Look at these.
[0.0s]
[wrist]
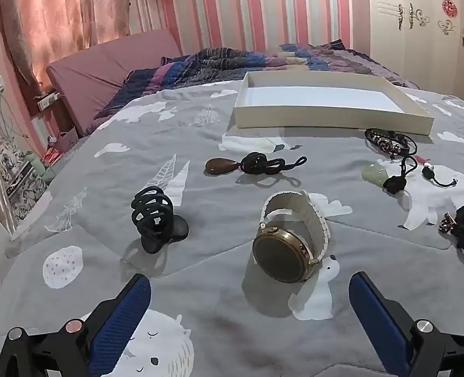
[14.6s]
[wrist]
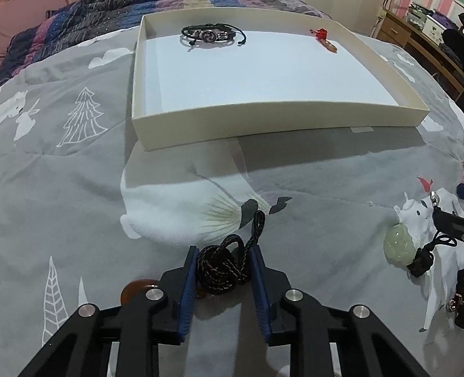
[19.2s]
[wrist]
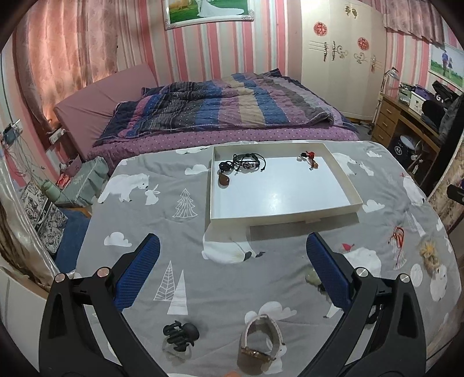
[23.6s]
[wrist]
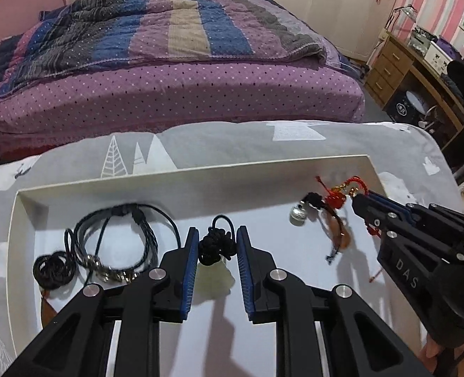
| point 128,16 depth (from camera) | 33 inches |
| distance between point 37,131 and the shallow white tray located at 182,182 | 37 inches |
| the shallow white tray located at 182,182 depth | 6 inches |
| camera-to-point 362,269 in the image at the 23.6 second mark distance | 7 inches |
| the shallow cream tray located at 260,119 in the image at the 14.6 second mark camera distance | 6 inches |
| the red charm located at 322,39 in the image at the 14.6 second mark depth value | 11 inches |
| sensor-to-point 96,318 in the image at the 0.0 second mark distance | 3 inches |
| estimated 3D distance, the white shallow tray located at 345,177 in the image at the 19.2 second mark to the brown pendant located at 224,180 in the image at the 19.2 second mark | 12 inches |
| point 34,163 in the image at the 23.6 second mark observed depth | 6 inches |
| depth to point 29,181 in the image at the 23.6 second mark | 6 inches |
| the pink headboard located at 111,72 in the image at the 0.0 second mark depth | 63 inches |
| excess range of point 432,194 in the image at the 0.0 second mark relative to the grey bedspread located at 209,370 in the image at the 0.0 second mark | 3 inches |
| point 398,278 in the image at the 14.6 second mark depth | 5 inches |
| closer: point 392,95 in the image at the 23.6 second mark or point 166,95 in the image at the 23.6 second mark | point 166,95 in the image at the 23.6 second mark |
